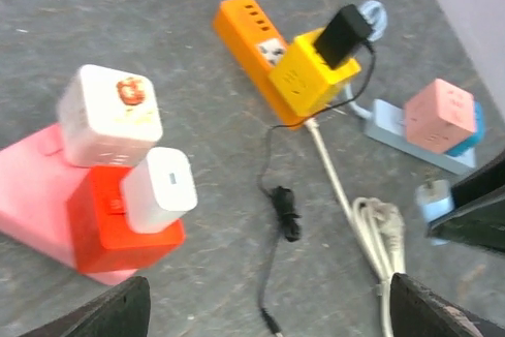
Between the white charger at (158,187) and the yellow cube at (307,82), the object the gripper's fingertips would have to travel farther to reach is the yellow cube.
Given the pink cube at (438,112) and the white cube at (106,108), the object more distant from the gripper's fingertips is the pink cube.
